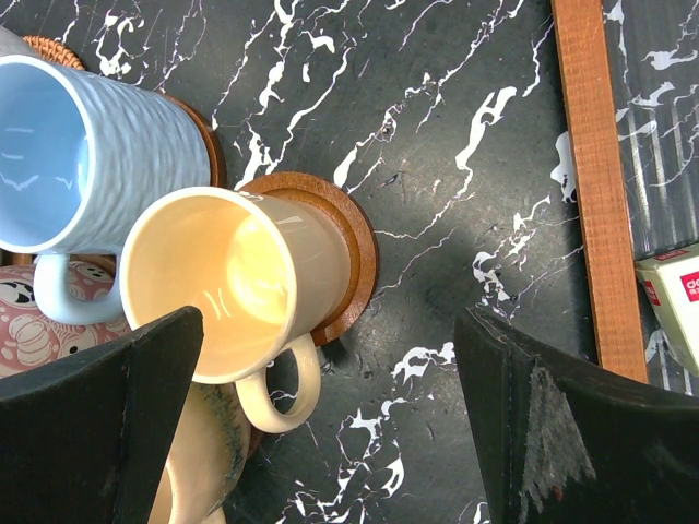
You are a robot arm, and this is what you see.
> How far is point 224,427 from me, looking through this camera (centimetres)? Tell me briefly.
Roughly 22.7 centimeters.
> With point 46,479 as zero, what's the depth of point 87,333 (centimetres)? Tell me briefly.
17.5 centimeters more distance.
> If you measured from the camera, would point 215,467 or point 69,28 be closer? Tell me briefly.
Going with point 215,467.
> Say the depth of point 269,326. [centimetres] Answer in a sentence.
I'd say 21.6 centimeters.
